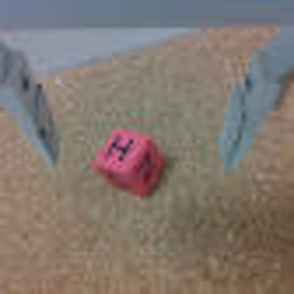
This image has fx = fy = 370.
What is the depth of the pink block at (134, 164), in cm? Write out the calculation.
Physical span: about 4.2 cm
Edge pixels: (106, 147), (154, 176)
Span in pixels = sqrt((154 - 106)^2 + (176 - 147)^2) = 56 px
Distance from the camera = focal length * physical span / span in pixels = 370 * 4.2 / 56 = 27.8 cm
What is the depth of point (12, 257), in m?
0.287
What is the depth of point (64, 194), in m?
0.308
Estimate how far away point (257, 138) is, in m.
0.275
